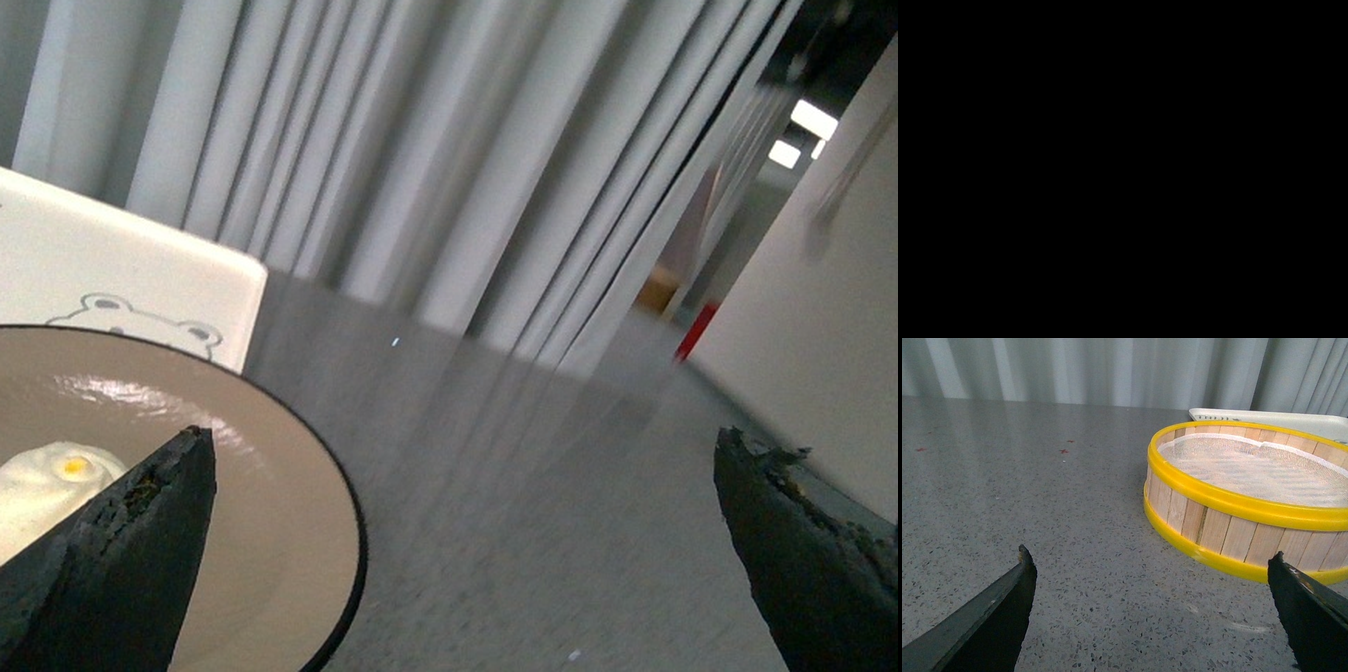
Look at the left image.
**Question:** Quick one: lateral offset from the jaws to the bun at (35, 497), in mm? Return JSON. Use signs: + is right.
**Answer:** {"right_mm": -133}

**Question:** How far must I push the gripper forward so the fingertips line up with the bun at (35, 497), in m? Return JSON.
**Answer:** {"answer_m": 0.072}

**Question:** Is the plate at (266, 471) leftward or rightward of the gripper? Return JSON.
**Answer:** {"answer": "left"}

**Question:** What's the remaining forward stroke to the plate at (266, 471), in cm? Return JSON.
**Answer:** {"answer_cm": 14.4}

